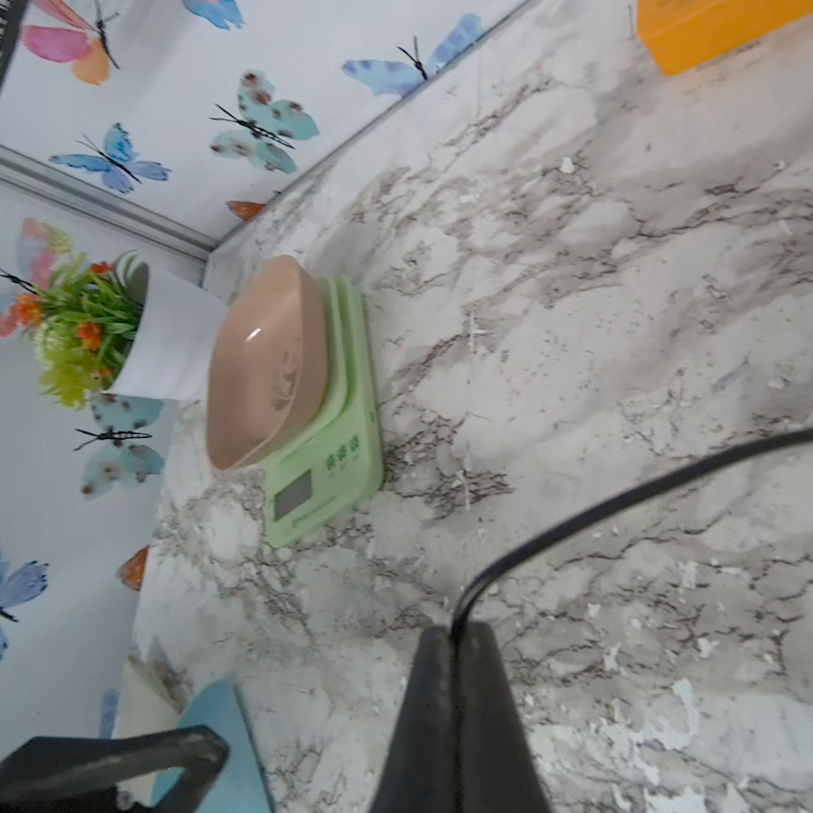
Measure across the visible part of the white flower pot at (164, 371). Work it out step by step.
Physical size ~ 11.3 cm
Edges: (157, 398), (182, 279)
Apparent size = sqrt((182 - 157)**2 + (398 - 279)**2) = 122 px
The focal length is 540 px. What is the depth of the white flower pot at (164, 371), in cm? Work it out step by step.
Depth = focal length * physical size / apparent size = 540 * 11.3 / 122 = 50.0 cm
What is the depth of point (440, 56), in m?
0.493
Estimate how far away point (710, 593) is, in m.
0.221
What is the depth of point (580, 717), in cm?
24.4
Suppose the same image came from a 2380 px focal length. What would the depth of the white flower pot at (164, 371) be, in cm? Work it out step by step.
Depth = focal length * physical size / apparent size = 2380 * 11.3 / 122 = 220.4 cm
